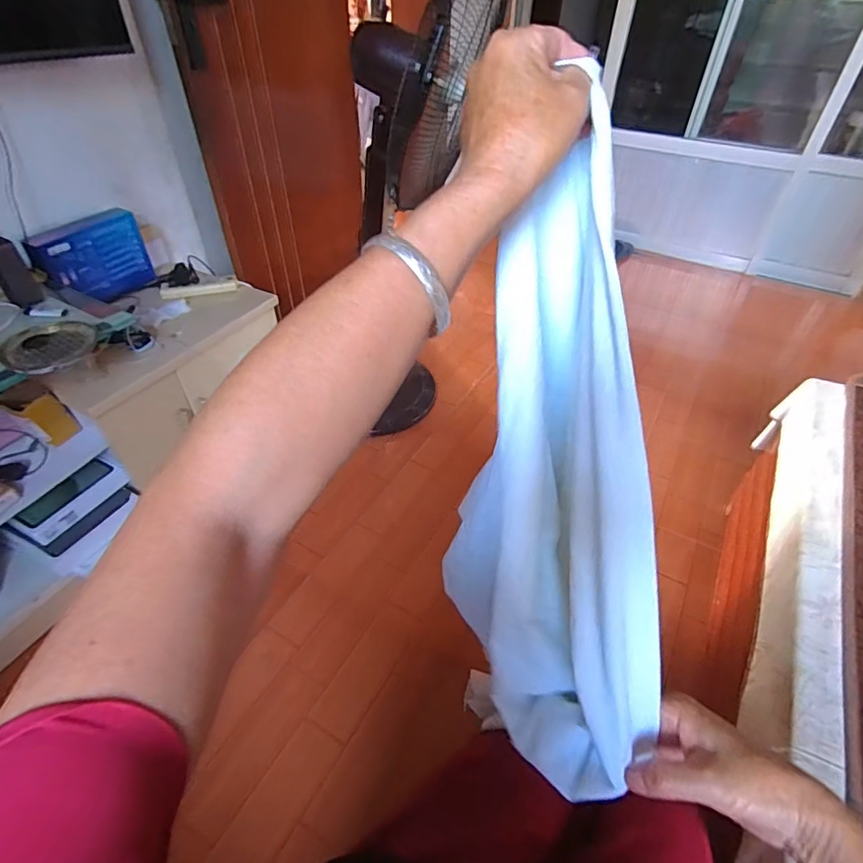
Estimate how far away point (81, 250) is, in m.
1.253
